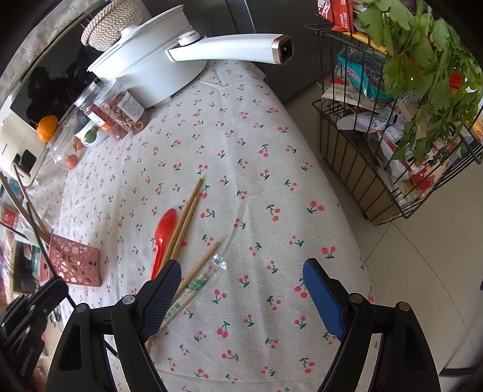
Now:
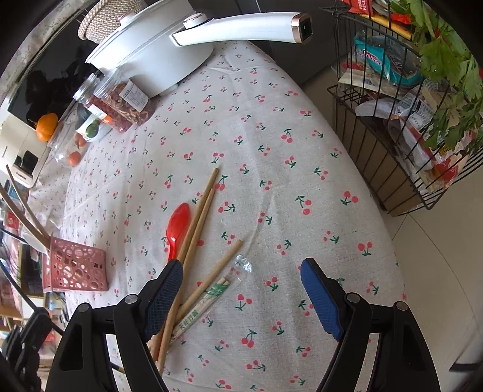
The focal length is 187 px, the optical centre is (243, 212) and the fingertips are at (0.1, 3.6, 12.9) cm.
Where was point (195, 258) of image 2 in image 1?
[178, 257]
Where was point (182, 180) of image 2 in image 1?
[171, 188]
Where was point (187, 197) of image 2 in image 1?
[174, 204]
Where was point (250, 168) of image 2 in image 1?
[229, 180]
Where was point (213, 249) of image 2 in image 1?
[195, 249]
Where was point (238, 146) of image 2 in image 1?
[220, 159]
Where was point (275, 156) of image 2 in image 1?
[252, 169]
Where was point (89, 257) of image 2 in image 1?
[85, 255]
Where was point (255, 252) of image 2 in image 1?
[230, 253]
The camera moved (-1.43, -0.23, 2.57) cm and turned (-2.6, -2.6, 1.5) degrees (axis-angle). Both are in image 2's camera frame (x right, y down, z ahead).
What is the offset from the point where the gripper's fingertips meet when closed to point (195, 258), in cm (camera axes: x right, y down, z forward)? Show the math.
Same point in image 1: (178, 257)
Lens distortion: too large to triangulate
Depth ≈ 17.7 cm
Right of the camera ≈ -4.8 cm
Down from the camera ≈ 4.5 cm
From the fingertips = (right, down, depth) − fingertips = (-4.8, 4.5, 17.7) − (0.1, 3.6, 12.9) = (-4.9, 0.9, 4.8) cm
Would the fingertips close on that exact spot? no
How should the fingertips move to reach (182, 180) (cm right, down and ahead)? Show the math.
Same point in image 1: (171, 188)
Lens distortion: small
Corrected for the turn = (171, 188) rotated by (2.6, 2.6, -1.5) degrees = (179, 182)
Disparity in x = 179 − 182 = -3 px, too small to triangulate
Depth ≈ 21.0 cm
Right of the camera ≈ -7.1 cm
Down from the camera ≈ -3.8 cm
From the fingertips = (right, down, depth) − fingertips = (-7.1, -3.8, 21.0) − (0.1, 3.6, 12.9) = (-7.2, -7.4, 8.1) cm
Would the fingertips close on that exact spot? no
